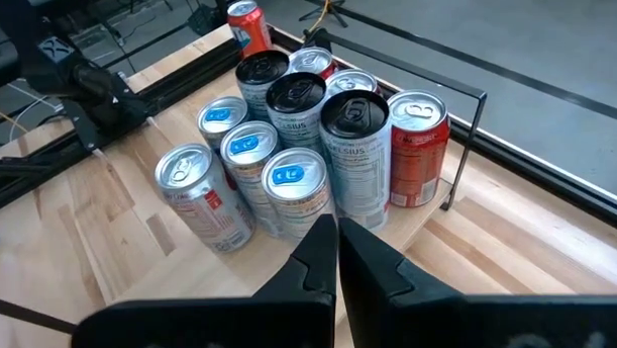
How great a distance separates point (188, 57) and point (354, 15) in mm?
1912

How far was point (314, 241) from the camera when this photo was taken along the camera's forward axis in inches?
3.29

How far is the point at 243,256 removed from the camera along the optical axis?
0.37 m

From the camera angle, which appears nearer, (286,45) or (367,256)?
(367,256)

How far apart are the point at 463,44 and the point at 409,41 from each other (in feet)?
1.05

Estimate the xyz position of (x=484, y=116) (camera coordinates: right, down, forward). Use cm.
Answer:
(87.0, -28.3, 160.4)

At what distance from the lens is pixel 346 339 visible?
0.34 m

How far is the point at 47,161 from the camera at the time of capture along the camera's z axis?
22.65 inches

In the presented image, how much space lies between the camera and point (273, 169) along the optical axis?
26.4cm

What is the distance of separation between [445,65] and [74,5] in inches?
69.79

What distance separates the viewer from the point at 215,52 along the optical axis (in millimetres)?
723

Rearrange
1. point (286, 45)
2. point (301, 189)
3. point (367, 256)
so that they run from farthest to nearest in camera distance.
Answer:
point (286, 45) > point (301, 189) > point (367, 256)

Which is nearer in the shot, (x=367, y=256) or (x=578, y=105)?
(x=367, y=256)

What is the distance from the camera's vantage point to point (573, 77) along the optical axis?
5.456 feet

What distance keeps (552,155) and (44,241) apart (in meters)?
1.73

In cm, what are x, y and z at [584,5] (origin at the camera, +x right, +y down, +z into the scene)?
(173.0, -105.6, 201.7)

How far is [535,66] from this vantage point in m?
1.76

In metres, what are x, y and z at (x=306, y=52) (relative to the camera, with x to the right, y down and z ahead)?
(-0.002, -0.141, 0.380)

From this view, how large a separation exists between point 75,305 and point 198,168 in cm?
29.4

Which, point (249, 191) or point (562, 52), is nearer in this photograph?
point (249, 191)

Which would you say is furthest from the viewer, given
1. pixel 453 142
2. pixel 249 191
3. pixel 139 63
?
pixel 139 63

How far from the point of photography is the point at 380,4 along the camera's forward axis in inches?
96.71

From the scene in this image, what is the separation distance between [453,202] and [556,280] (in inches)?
5.13
